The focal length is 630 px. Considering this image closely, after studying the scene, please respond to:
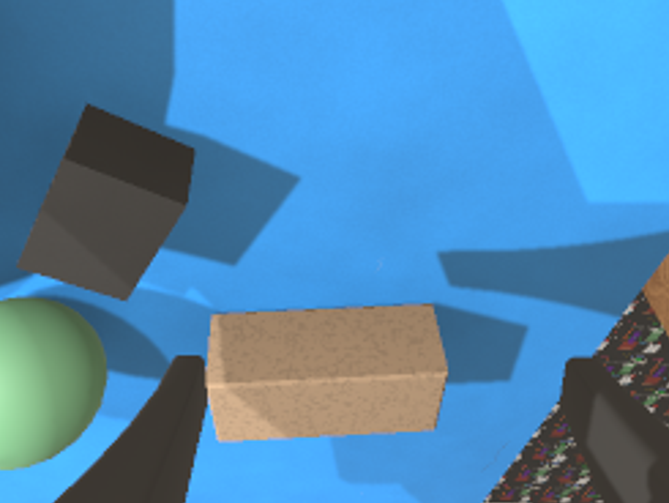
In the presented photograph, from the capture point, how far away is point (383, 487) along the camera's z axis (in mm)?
259

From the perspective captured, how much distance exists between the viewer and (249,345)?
0.541 ft

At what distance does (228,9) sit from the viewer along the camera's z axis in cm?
11.0

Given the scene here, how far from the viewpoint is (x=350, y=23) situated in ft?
0.373

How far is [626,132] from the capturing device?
13.8cm

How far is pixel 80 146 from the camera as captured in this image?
0.372 feet

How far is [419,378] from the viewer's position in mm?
160

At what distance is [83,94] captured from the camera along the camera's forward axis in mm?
120
